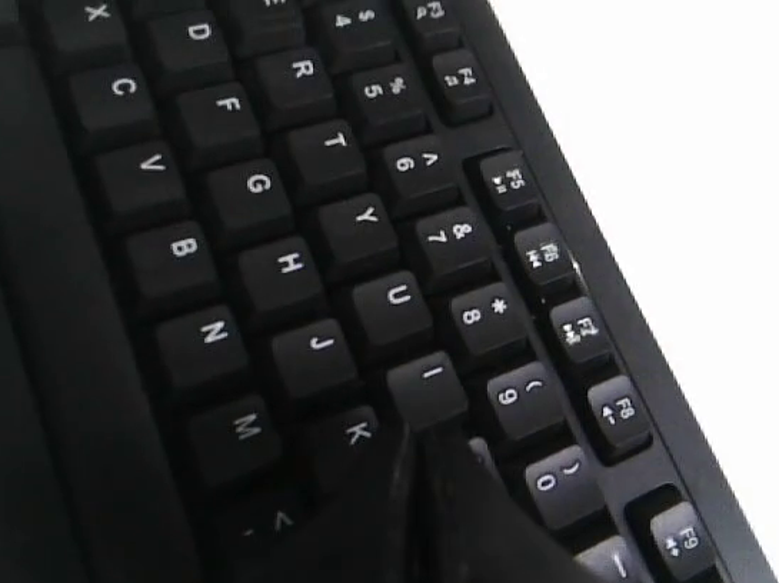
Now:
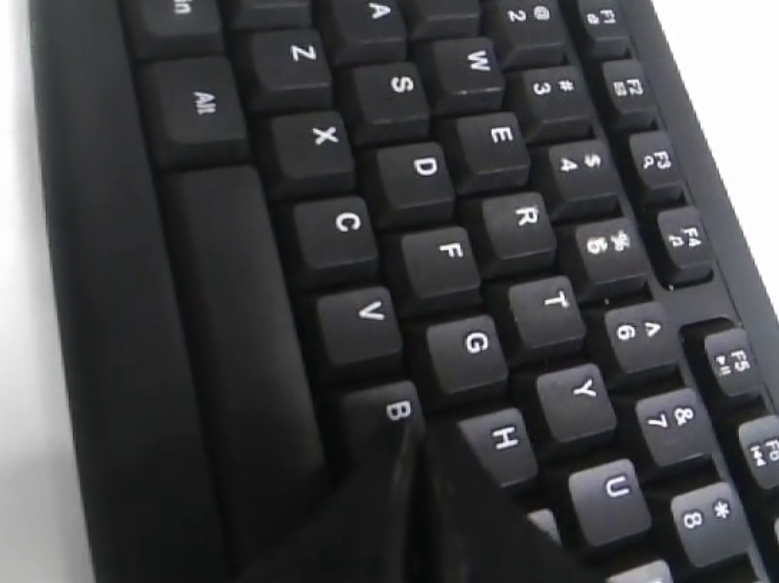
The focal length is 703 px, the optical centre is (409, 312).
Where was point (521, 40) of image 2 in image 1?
out of view
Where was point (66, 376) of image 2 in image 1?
out of view
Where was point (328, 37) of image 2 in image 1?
out of view
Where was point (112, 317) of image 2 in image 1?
out of view
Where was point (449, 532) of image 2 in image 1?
on the gripper
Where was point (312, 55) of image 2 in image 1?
out of view
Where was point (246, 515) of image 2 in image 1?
[42, 347]
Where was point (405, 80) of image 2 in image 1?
out of view
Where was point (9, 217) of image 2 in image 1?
out of view
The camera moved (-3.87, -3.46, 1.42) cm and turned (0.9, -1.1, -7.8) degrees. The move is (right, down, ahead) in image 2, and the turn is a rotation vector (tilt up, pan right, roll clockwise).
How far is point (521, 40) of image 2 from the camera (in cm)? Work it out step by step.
Match in image 1: out of view, so can't triangulate
Depth by eye ≈ 16.1 cm
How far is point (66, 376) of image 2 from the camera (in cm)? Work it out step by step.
Match in image 1: out of view, so can't triangulate
Depth by eye ≈ 12.9 cm
